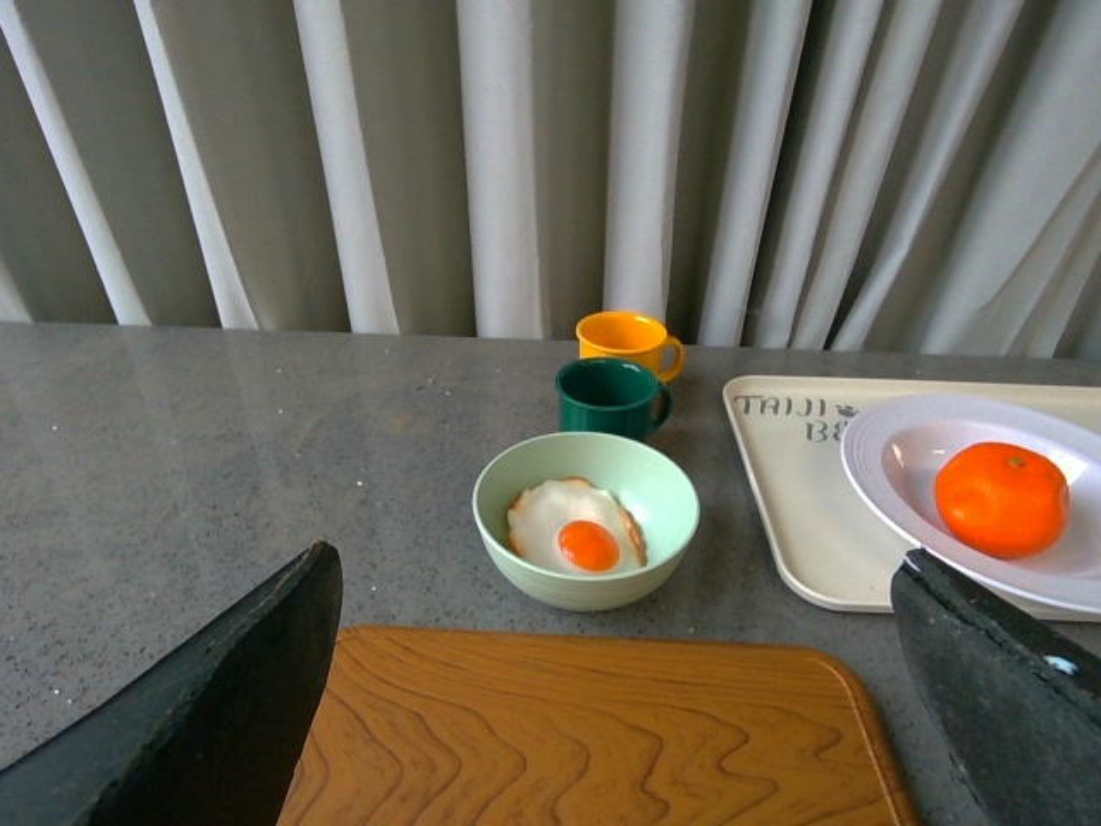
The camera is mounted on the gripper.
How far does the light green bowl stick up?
It's 52 mm tall.
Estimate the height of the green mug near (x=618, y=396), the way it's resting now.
Its top is 66 mm up.
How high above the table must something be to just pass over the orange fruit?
It reaches 58 mm.
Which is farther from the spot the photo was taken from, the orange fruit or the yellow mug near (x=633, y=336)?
That would be the yellow mug.
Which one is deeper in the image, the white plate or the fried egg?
The white plate sits farther back.
